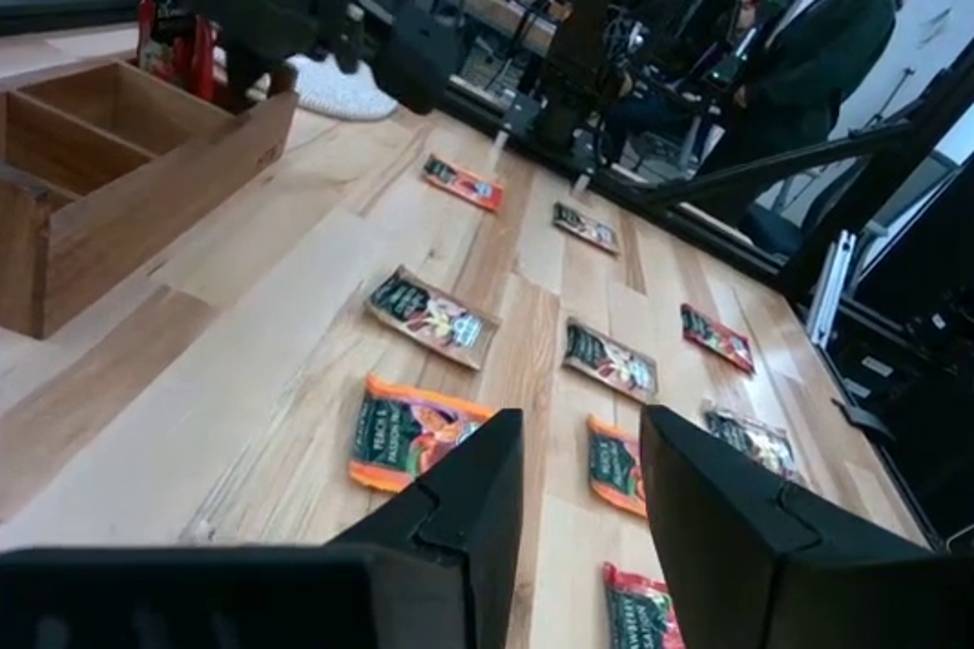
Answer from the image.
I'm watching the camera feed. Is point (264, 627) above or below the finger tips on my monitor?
below

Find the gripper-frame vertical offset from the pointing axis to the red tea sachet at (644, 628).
15.1 cm down

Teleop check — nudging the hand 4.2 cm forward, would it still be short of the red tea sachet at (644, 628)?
yes

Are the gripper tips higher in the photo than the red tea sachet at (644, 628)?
yes

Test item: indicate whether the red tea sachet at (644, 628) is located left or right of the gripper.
right

